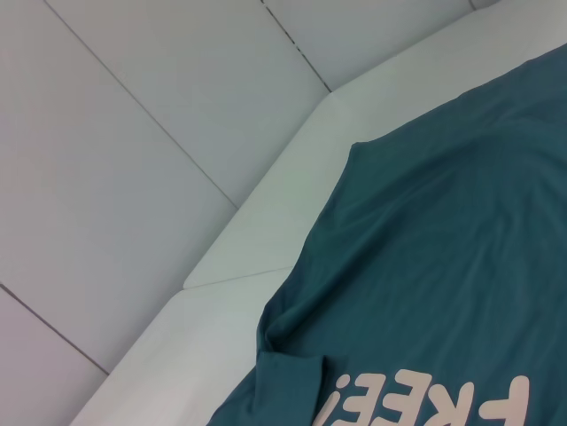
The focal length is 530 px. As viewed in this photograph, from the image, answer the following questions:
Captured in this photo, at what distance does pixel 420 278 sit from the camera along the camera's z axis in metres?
0.47

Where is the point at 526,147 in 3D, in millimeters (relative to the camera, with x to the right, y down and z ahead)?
(223, -64, 508)

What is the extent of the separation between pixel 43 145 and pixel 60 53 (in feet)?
0.52

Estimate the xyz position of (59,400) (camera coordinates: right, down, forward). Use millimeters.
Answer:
(-353, 286, 838)

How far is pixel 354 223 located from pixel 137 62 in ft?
1.86

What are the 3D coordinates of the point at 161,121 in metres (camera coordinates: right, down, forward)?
(-0.233, -0.173, 0.989)

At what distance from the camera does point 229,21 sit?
1.09 meters

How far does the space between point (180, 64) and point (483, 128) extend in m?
0.63

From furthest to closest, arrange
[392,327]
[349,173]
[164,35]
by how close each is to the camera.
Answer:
[164,35] > [349,173] > [392,327]

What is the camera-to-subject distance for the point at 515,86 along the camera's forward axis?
24.30 inches

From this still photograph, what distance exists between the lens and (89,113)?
0.91 metres

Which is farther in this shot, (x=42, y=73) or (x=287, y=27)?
(x=287, y=27)

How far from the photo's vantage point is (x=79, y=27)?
2.994 feet

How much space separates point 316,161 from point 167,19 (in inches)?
15.59

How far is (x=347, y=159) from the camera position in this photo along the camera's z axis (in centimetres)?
79.4

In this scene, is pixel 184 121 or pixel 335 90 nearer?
pixel 184 121

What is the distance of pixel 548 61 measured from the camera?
606 mm

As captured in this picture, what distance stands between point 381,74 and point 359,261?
59.0 cm

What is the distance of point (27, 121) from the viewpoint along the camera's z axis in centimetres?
85.0

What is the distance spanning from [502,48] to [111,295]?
707mm

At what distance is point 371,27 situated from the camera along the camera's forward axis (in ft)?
3.45

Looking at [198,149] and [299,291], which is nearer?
[299,291]

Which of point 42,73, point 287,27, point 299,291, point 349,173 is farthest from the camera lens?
point 287,27
